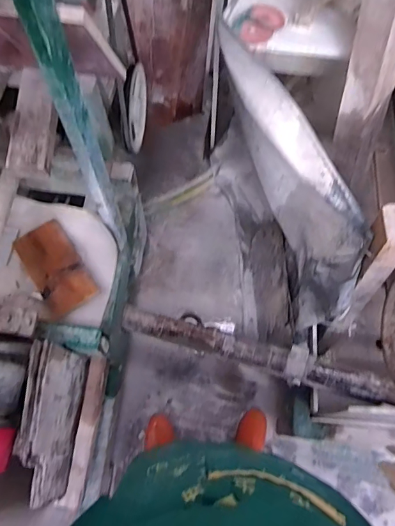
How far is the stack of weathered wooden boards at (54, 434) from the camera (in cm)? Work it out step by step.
Edges: (60, 347), (33, 509)
Physical size ≈ 33.5 cm
Size in pixels = √((60 − 33)² + (509 − 347)²) = 164 px
Focal length ≈ 400 px
Depth = focal length × physical size ÷ size in pixels = 400 × 33.5 ÷ 164 = 81.7 cm
